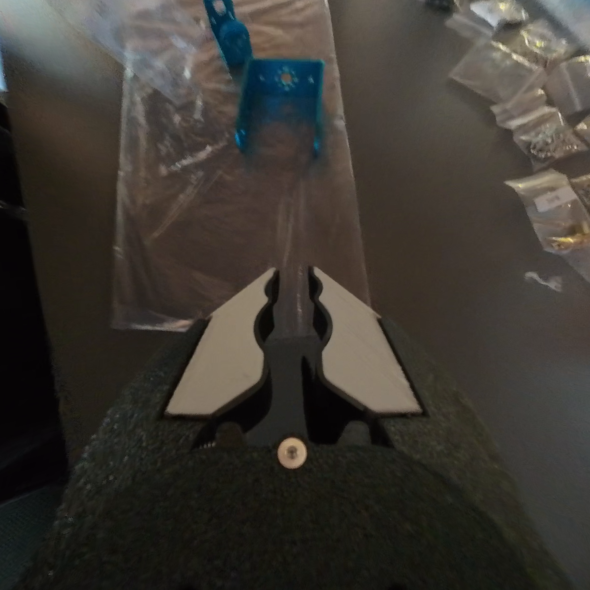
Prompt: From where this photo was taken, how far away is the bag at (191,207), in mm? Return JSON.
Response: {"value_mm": 182}

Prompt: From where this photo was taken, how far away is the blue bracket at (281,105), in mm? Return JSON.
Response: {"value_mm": 196}

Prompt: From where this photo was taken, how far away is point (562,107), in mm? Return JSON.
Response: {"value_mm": 183}

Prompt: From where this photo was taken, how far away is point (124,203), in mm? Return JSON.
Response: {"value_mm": 186}

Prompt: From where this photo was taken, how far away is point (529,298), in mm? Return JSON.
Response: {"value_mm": 158}

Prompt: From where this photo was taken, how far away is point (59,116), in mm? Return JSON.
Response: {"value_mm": 204}

